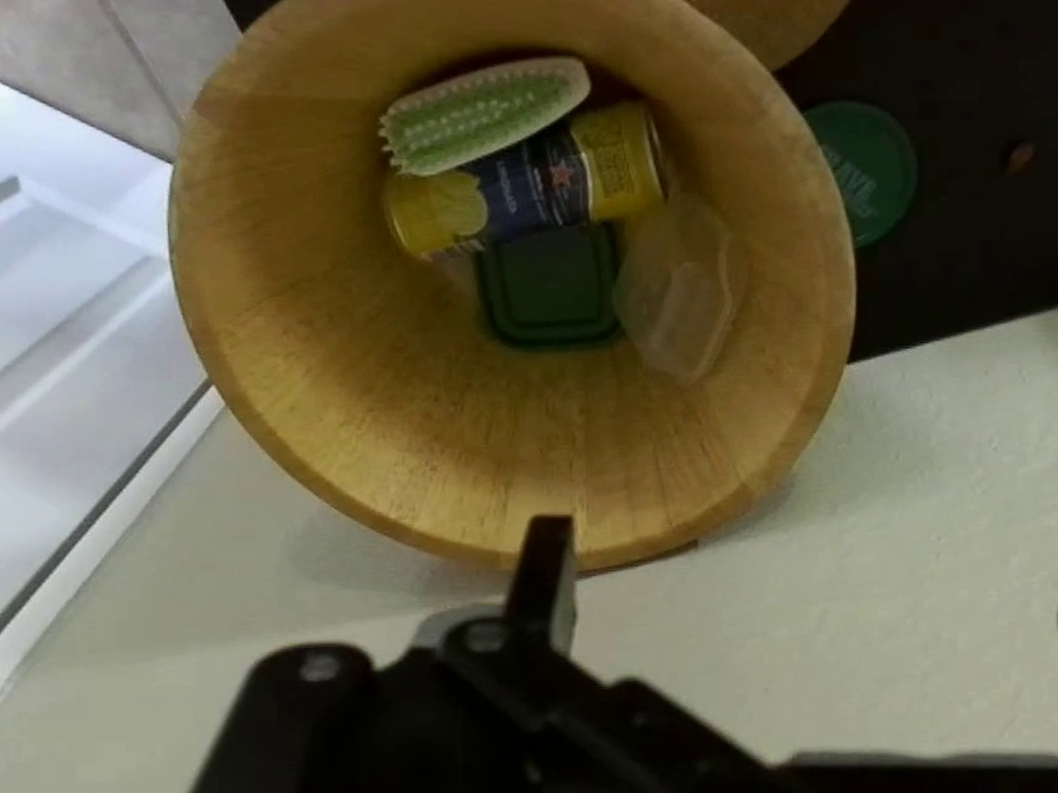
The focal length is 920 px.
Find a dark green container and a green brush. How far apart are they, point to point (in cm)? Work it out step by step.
Dark green container: at (550, 287), depth ≈ 55.5 cm
Green brush: at (481, 112), depth ≈ 44.1 cm
Offset across the image ≈ 6.7 cm
Depth offset = 55.5 - 44.1 = 11.4 cm
Straight-line distance = √(offset across the image² + depth offset²) = √(6.7² + 11.4²) = 13.2 cm
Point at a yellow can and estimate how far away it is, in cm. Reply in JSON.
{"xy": [526, 181], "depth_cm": 46.8}
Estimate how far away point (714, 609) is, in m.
0.463
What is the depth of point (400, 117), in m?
0.446
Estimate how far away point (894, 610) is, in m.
0.426
